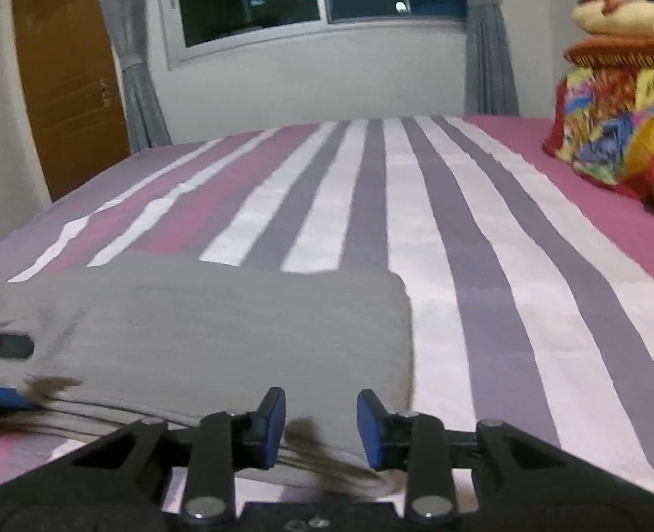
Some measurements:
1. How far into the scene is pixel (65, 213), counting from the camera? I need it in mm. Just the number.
752
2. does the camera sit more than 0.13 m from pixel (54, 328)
yes
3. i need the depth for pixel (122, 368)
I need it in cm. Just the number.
23.3
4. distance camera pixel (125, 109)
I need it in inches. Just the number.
70.7
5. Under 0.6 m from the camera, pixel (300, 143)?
no
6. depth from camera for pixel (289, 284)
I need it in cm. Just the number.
31.8
